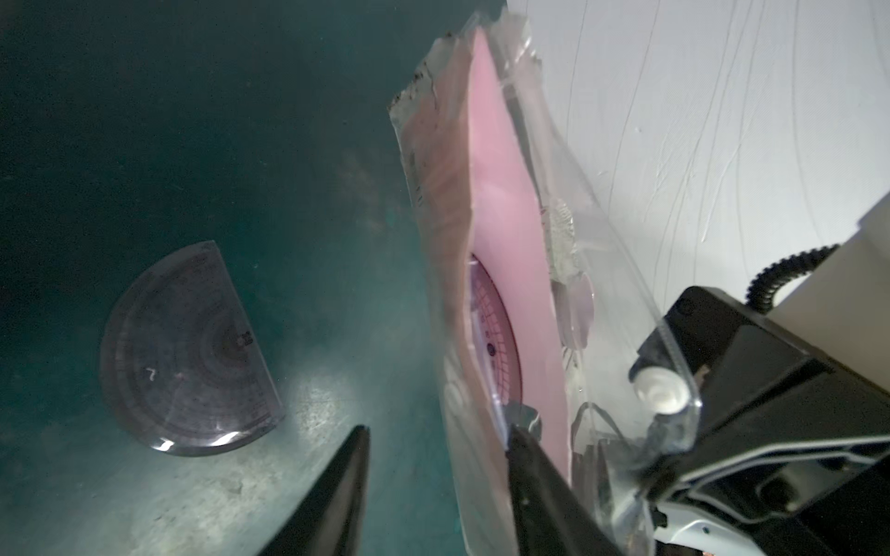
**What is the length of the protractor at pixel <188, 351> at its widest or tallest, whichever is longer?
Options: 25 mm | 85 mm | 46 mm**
85 mm

